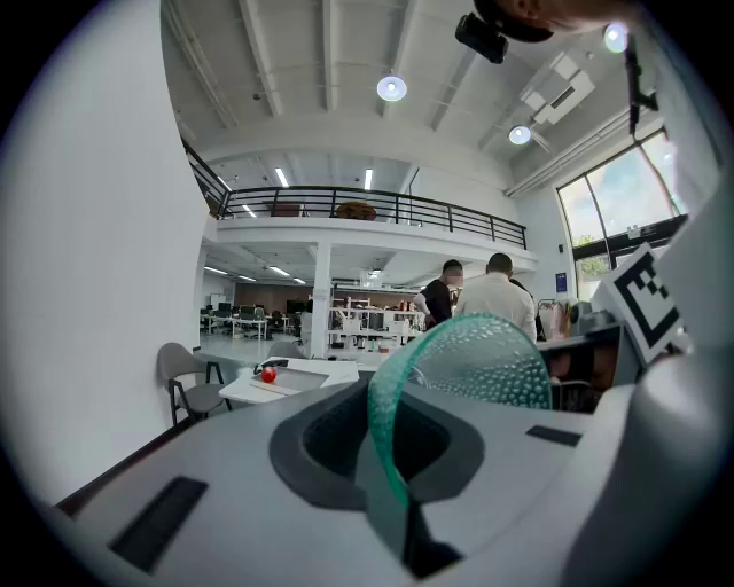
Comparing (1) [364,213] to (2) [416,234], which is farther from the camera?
(1) [364,213]

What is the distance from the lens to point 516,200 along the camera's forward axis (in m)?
4.05

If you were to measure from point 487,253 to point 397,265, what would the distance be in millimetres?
2482

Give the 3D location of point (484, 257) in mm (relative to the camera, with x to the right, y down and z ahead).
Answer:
(2618, -829, 3371)

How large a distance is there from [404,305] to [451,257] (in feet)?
4.86

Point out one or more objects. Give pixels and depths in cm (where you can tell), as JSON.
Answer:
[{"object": "railed mezzanine", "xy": [368, 224], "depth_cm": 309.1}, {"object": "green cup", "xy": [483, 360]}]

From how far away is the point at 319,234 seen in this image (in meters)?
3.09

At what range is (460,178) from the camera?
4.03m

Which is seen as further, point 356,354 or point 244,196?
point 244,196

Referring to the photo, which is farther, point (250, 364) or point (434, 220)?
point (434, 220)

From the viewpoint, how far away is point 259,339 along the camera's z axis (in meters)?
5.52

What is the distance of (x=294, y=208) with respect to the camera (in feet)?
11.10

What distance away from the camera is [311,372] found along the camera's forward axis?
98.5cm

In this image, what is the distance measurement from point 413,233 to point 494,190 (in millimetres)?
3665

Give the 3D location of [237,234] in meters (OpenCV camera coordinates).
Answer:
(-2.621, -1.225, 2.932)

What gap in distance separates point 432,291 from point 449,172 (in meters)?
4.05

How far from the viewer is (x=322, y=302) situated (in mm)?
3013

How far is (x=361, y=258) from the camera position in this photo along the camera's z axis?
4732 millimetres
